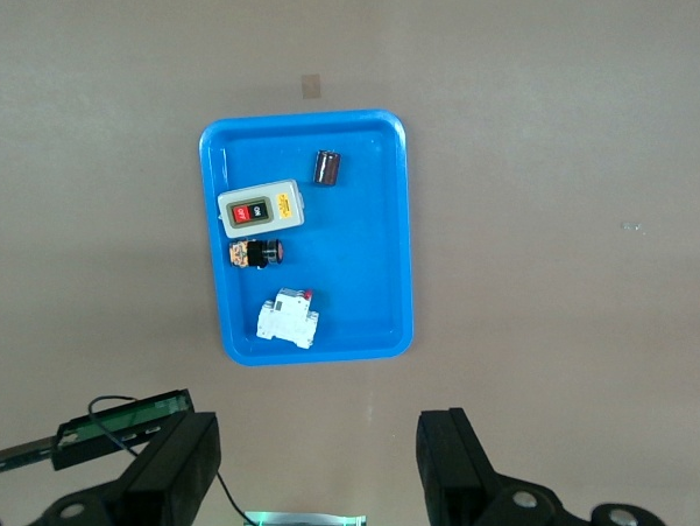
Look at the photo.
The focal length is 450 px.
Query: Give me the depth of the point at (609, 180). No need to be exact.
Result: approximately 0.61 meters
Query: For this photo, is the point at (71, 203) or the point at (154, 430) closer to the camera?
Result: the point at (154, 430)
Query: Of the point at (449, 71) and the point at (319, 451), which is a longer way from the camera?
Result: the point at (319, 451)
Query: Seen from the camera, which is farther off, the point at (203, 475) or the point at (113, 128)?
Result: the point at (113, 128)
